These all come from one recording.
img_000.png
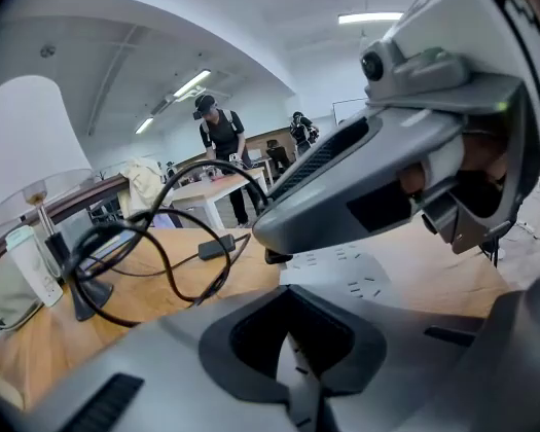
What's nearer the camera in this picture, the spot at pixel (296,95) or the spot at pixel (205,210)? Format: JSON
{"value": "spot at pixel (205,210)"}
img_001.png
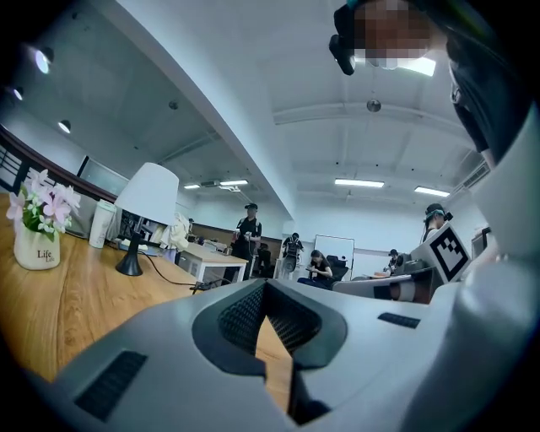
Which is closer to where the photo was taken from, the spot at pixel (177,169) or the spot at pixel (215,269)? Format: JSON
{"value": "spot at pixel (215,269)"}
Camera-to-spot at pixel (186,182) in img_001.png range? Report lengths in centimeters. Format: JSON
{"value_cm": 531.0}
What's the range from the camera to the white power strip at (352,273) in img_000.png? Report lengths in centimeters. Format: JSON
{"value_cm": 11.1}
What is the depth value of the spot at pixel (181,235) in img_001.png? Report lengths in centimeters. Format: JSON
{"value_cm": 87.2}
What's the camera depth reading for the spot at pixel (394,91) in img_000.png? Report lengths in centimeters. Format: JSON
{"value_cm": 6.1}
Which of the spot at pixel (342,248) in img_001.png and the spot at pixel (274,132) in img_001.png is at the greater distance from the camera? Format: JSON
{"value": "spot at pixel (342,248) in img_001.png"}
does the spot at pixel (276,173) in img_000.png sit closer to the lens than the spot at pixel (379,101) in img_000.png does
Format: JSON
{"value": false}
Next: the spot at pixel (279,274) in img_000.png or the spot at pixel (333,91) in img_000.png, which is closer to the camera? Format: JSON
{"value": "spot at pixel (279,274) in img_000.png"}
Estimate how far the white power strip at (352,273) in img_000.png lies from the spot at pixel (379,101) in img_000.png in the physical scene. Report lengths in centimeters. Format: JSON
{"value_cm": 13.6}
